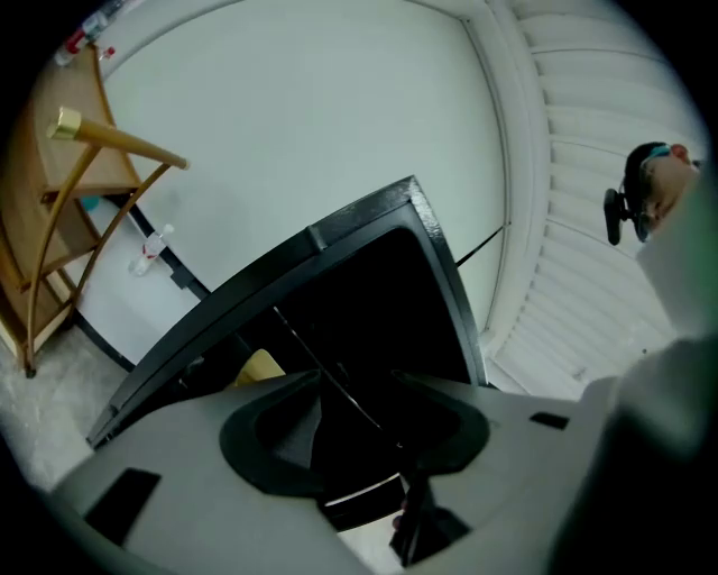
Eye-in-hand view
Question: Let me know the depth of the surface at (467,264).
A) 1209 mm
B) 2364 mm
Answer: A) 1209 mm

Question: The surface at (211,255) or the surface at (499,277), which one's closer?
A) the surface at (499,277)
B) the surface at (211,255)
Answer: B) the surface at (211,255)

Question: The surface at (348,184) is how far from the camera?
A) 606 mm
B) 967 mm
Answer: A) 606 mm

